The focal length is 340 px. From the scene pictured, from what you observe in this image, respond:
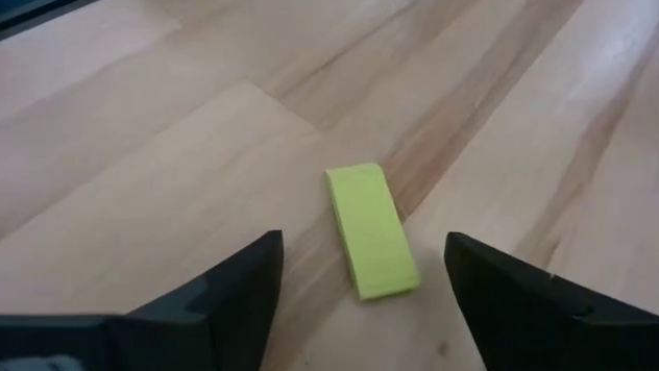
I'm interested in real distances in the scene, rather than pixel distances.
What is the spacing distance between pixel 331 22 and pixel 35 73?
0.388 feet

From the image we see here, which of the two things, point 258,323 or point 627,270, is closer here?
point 258,323

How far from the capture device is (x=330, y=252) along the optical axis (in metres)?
0.105

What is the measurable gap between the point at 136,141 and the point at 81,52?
0.050 meters

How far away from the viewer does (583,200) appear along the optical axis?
0.123 meters

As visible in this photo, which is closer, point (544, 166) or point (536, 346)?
point (536, 346)

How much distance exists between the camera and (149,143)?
0.117m

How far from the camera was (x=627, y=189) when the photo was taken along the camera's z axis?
0.416 ft

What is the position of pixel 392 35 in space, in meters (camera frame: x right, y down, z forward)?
(0.029, -0.068, 0.153)

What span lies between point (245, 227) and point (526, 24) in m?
0.167

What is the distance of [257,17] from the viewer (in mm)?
151

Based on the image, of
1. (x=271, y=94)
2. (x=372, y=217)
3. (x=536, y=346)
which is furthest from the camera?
(x=271, y=94)

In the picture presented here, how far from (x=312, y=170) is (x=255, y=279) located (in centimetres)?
4.8

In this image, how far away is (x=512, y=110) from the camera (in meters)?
0.139

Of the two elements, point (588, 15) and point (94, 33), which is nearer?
point (94, 33)

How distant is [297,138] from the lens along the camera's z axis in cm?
12.4

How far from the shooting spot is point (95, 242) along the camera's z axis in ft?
0.324

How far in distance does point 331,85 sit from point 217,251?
7.7 cm

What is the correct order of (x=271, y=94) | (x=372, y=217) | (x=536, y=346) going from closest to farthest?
(x=536, y=346)
(x=372, y=217)
(x=271, y=94)

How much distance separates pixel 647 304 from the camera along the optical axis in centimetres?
10.7

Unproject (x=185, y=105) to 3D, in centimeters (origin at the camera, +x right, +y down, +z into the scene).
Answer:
(-5.4, -3.0, 12.5)

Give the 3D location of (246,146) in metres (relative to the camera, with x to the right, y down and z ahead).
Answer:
(-0.029, -0.014, 0.120)

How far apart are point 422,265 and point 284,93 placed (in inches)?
3.21
